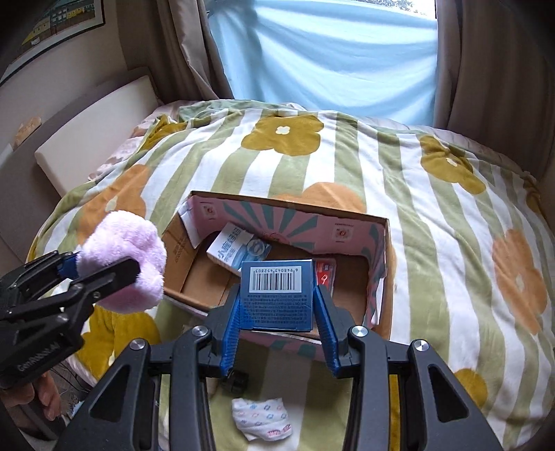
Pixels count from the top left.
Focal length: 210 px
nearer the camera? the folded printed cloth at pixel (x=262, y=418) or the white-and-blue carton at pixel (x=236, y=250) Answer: folded printed cloth
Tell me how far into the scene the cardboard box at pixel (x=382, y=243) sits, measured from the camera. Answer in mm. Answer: 263
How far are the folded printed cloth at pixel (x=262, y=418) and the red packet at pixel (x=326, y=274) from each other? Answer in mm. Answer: 221
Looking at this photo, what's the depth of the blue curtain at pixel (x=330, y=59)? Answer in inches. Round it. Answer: 28
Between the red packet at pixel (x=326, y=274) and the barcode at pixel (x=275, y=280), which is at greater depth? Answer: red packet
